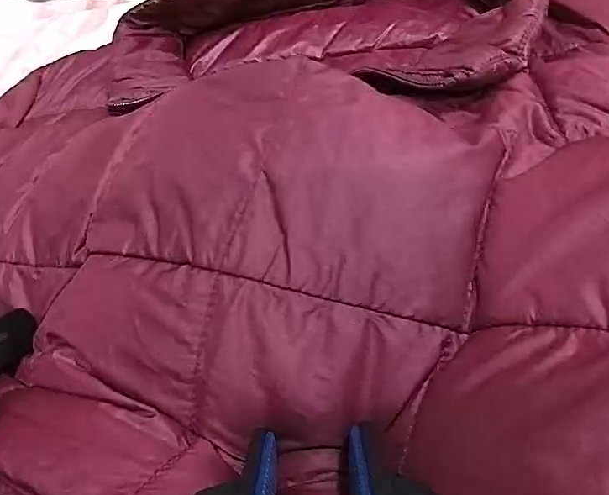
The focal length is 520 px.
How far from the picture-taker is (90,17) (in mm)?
430

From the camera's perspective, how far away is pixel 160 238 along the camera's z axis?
0.138 m

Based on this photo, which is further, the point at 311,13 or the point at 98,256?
the point at 311,13

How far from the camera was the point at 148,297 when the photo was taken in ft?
0.435

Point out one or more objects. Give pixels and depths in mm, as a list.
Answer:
- jacket [400,225]: 123 mm

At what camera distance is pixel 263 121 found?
13.8 cm

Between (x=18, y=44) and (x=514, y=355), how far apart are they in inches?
18.99

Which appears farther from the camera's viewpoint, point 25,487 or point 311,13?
point 311,13

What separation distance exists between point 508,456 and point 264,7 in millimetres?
272

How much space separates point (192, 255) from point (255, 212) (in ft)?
0.065

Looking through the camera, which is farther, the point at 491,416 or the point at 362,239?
the point at 362,239

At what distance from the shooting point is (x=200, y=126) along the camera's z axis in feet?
0.481

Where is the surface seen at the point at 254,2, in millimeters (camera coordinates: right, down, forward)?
(-30, -143, 279)

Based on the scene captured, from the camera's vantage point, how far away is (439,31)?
234mm

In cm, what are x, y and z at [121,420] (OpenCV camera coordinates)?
(-4.7, 4.2, 12.0)

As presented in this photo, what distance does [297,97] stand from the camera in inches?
5.43

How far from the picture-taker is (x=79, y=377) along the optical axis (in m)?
0.130

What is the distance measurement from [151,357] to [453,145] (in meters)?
0.095
